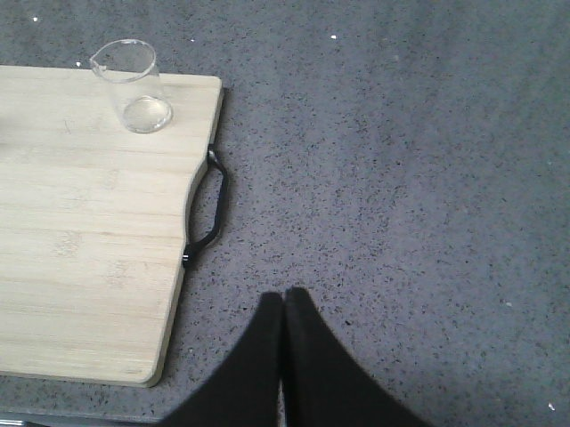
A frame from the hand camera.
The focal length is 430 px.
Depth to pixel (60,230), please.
Looks like 32.2 centimeters.
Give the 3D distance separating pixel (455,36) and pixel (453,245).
About 26.3 centimeters, straight-line.
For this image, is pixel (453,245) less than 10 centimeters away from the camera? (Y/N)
N
